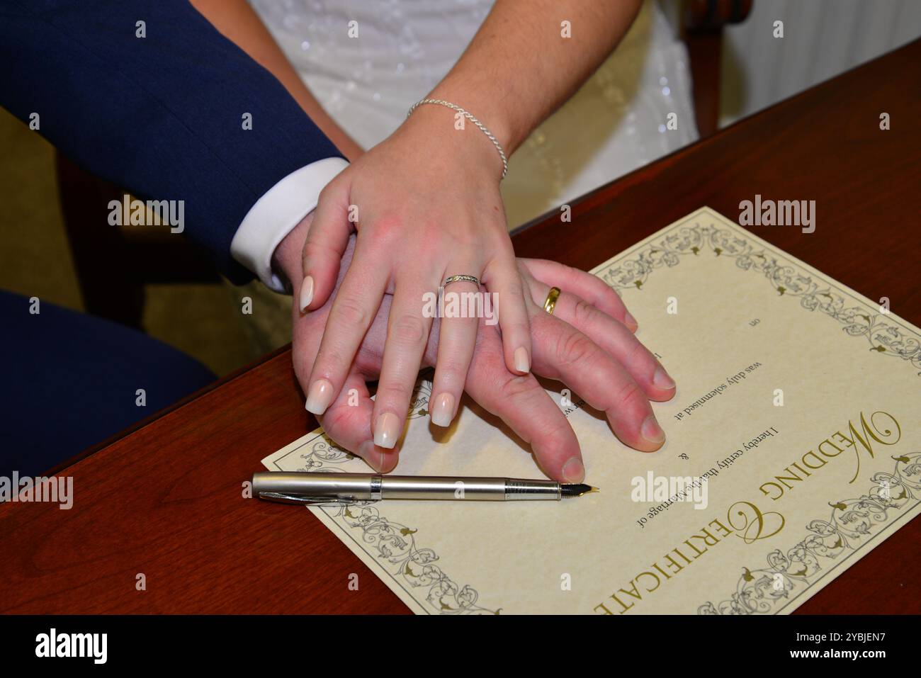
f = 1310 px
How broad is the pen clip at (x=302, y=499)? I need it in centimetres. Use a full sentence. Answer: The true width of the pen clip at (x=302, y=499) is 0.4 centimeters.
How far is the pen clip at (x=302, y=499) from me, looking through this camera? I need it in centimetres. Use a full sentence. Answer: The pen clip at (x=302, y=499) appears at a camera distance of 54.6 centimeters.
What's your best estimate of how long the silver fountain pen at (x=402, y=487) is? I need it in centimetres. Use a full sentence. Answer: At full length, the silver fountain pen at (x=402, y=487) measures close to 14.2 centimeters.
